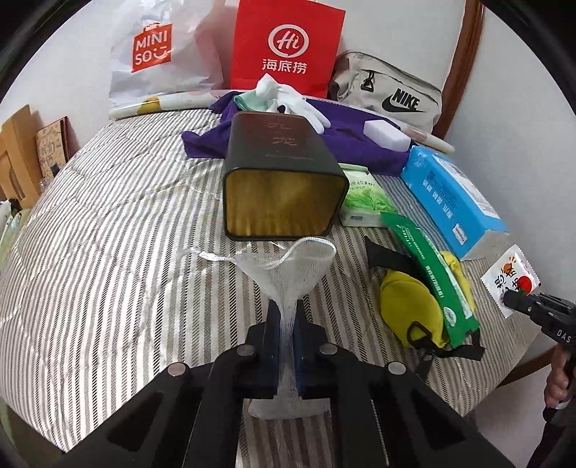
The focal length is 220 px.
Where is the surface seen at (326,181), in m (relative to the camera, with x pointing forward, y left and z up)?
(0.132, -0.026, 0.043)

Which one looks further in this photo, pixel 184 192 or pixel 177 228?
pixel 184 192

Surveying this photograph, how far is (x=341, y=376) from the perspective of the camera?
0.059 m

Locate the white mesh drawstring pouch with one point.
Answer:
[288, 277]

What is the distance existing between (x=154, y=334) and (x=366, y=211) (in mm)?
187

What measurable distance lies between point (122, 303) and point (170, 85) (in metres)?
0.412

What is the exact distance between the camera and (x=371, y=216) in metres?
0.187

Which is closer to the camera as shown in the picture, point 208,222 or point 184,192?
point 208,222

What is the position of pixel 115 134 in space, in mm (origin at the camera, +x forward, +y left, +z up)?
(265, 299, 205)

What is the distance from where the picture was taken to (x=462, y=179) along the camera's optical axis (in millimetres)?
206

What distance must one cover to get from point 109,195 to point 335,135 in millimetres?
330

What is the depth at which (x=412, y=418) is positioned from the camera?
0.040 m

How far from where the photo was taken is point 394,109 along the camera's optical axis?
0.416 metres

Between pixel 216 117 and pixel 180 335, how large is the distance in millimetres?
356

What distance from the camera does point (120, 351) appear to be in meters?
0.098

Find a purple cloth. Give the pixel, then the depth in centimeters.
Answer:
(346, 140), 23.2 centimeters

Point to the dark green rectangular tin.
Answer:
[279,173]

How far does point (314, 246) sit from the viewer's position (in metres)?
0.143

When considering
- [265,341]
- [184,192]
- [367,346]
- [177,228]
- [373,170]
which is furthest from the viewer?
[373,170]

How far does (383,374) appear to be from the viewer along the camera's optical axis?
0.201 ft
